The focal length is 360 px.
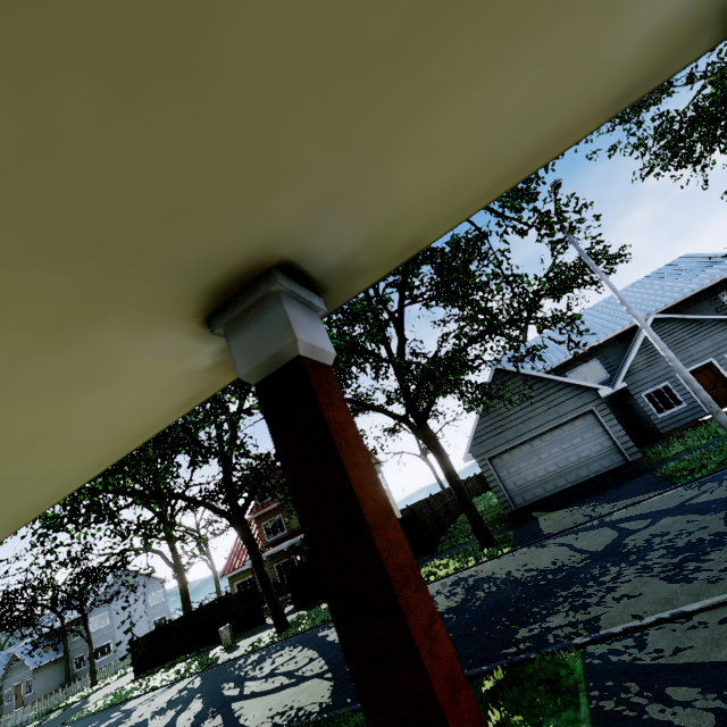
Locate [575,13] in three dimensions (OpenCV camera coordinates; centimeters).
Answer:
(33, -54, 56)

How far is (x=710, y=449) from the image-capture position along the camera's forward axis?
12.0m

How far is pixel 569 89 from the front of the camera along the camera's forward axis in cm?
69

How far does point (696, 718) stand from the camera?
3.35m

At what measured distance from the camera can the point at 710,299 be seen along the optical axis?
21.0 m

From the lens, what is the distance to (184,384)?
1.04 metres

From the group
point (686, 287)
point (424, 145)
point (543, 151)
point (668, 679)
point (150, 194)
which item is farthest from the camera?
point (686, 287)

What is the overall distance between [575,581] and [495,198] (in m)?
9.37

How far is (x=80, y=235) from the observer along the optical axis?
546 millimetres

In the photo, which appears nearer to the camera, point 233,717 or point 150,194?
point 150,194

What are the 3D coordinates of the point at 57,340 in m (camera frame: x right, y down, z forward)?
(-0.59, -0.05, 0.70)

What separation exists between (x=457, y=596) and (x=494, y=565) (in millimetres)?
2058

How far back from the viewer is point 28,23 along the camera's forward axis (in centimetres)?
35

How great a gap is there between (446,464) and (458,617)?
694 cm

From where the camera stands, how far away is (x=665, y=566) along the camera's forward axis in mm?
6539

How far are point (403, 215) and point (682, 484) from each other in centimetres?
1403

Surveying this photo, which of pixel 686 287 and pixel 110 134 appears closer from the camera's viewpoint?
pixel 110 134

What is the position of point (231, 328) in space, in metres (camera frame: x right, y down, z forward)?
(-0.30, -0.08, 0.81)

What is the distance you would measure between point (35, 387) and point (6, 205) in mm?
486

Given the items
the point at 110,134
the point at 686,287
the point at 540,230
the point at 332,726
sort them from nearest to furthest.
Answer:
1. the point at 110,134
2. the point at 332,726
3. the point at 540,230
4. the point at 686,287

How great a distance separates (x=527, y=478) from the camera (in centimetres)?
1638

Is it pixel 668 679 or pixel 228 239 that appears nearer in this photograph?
pixel 228 239

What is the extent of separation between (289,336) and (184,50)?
1.47ft
